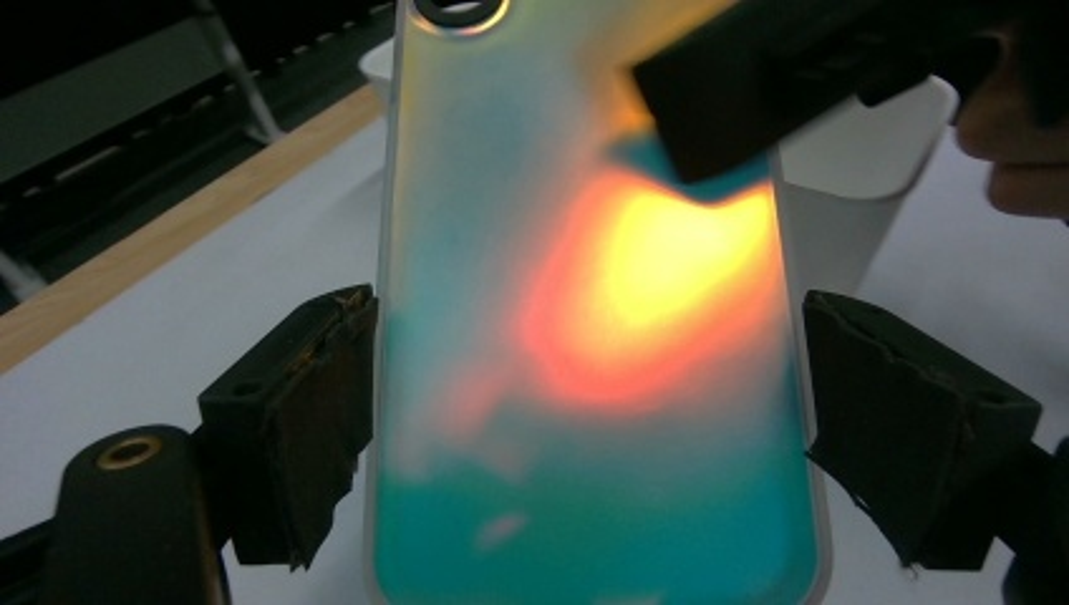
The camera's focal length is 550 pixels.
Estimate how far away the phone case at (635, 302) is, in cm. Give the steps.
Actual size ≈ 6.5 cm
Edge pixels: (384, 302), (787, 302)
Size in the image = 787 - 384 = 403 px
Distance = focal length * actual size / size in the image = 550 * 6.5 / 403 = 8.9 cm
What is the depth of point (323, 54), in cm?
213.7
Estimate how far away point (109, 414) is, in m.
0.28
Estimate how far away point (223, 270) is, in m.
0.35
